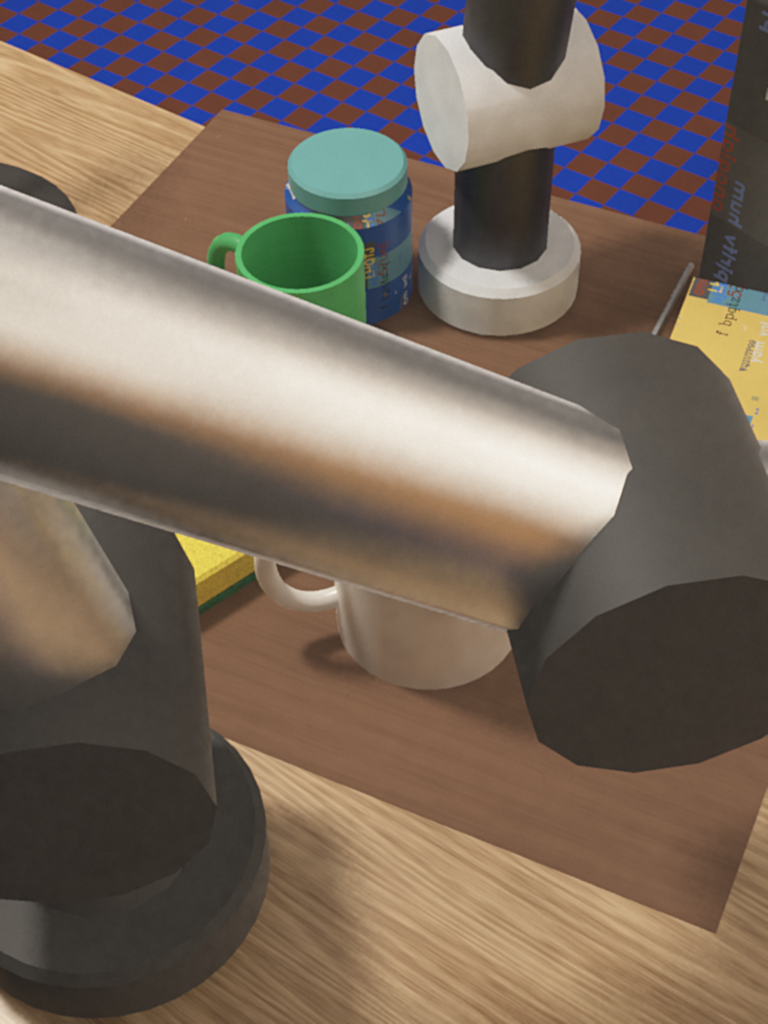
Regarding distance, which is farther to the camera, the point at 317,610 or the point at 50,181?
the point at 50,181

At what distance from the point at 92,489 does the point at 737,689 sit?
0.215 metres

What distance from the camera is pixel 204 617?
755 mm

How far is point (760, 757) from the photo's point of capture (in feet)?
2.284

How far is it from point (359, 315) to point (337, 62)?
5.800 feet

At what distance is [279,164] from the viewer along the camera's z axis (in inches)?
39.73

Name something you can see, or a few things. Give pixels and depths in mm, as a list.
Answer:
- jar [363,201]: 831 mm

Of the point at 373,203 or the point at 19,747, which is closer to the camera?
the point at 19,747

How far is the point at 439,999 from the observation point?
621 millimetres

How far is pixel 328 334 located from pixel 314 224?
0.381 meters

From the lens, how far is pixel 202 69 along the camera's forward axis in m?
2.452

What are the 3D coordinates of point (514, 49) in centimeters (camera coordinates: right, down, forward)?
(6.5, -22.9, 76.5)

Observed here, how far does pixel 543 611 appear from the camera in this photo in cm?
47.6

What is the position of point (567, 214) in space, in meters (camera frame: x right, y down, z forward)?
(0.115, -0.186, 0.969)

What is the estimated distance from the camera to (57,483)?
42.7cm

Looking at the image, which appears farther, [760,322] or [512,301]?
[512,301]

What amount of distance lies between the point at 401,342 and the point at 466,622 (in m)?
0.245

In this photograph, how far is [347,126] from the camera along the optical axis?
2.340m
